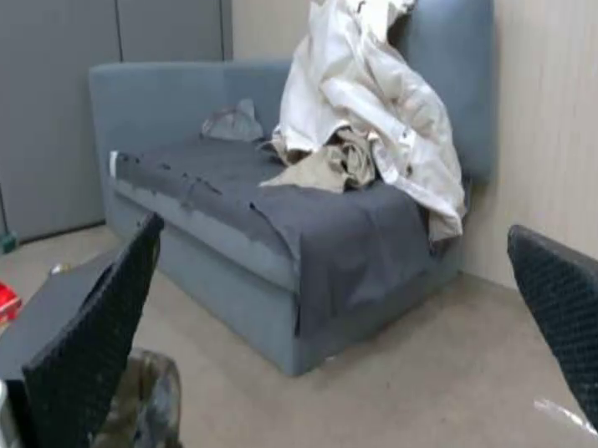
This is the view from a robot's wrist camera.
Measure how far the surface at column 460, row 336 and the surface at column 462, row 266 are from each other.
Best guess: 350 mm.
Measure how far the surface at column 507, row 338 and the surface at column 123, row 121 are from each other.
Best guess: 1540 mm.
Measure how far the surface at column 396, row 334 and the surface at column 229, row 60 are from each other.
Best guess: 1503 mm.
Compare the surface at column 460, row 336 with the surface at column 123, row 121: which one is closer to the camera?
the surface at column 460, row 336
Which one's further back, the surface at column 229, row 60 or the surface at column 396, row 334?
The surface at column 229, row 60 is the more distant one.
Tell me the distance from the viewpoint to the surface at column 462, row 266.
1352 mm or so.
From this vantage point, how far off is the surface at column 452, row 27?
That's 1148 mm.
